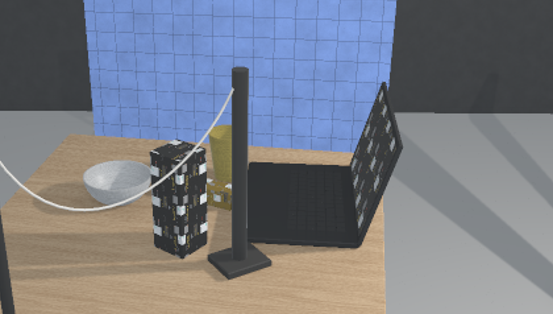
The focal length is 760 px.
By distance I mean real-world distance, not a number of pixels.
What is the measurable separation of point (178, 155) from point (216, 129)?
1.230 feet

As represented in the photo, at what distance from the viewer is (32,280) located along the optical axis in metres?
1.31

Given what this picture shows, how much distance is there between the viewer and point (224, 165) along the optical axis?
167.1 cm

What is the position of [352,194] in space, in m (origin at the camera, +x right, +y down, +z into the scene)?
(0.158, 0.080, 1.628)

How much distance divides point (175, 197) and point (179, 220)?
4.7 cm

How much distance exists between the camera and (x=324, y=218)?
1.53 metres

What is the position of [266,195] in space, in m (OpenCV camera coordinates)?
(-0.022, 0.082, 1.611)

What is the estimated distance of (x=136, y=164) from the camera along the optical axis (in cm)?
163.9

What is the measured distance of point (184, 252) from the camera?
1.40 m

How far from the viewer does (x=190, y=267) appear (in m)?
1.37

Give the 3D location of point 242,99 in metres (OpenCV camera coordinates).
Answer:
(-0.055, -0.094, 1.243)

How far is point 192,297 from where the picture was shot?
1.29 meters

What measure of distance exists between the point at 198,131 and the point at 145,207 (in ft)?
1.87

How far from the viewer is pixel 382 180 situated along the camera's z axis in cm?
140.1

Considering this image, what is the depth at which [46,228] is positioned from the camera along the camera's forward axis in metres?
1.48

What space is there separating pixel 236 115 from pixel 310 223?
348 millimetres
